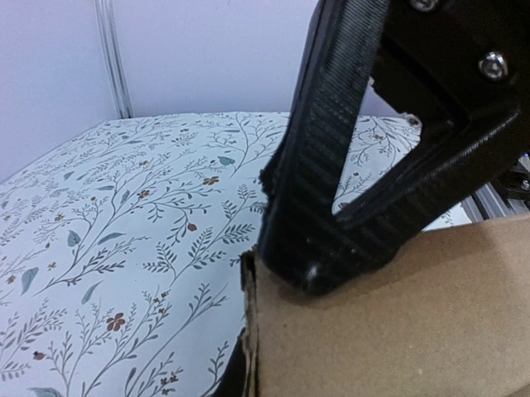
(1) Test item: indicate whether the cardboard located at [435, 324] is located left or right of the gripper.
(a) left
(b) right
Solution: b
